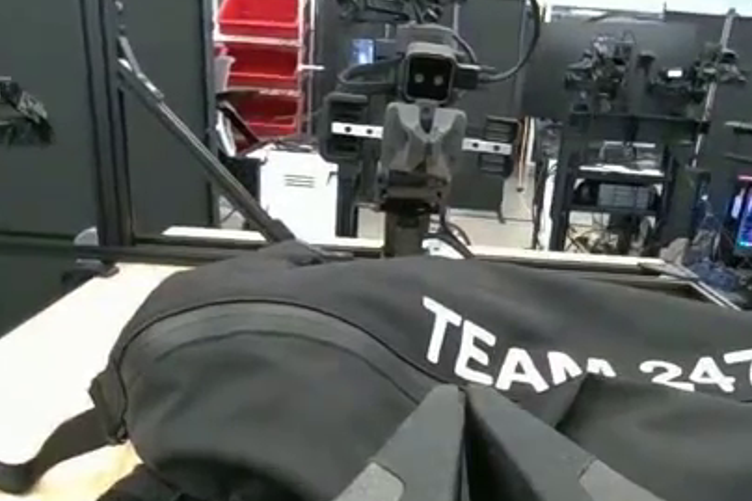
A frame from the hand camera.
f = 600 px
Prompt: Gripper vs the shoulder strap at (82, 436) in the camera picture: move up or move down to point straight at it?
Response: down

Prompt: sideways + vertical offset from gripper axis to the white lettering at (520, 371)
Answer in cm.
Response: 5.6 to the right, 9.8 down

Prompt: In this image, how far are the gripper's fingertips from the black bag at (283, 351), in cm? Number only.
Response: 13.8

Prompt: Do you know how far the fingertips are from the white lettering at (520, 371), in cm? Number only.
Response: 23.4

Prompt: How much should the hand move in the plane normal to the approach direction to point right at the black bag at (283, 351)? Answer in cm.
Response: 5.6 to the left, 4.5 down

